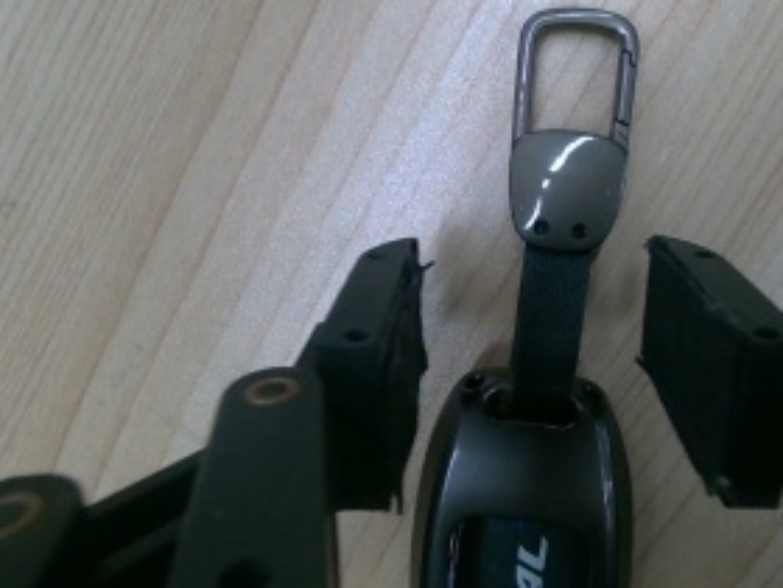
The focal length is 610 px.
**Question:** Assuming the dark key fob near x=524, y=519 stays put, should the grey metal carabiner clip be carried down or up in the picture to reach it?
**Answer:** down

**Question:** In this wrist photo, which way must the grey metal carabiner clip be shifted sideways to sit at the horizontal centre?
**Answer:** left

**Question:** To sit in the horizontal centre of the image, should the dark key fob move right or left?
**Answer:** left

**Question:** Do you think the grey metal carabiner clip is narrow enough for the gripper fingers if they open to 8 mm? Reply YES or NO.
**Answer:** NO.

